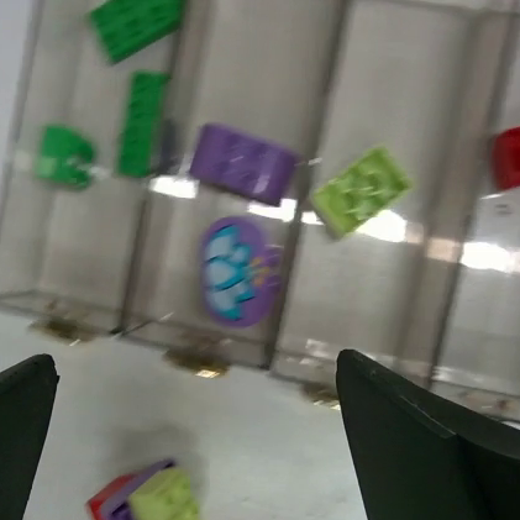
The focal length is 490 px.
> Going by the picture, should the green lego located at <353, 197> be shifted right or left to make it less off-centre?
left
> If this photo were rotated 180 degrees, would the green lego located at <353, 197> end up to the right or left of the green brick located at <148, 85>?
left
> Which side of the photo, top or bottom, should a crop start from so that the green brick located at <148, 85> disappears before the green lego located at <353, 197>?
top
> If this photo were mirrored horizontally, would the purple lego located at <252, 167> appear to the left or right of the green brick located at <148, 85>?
left
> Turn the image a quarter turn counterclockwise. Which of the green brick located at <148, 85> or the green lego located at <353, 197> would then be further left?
the green brick
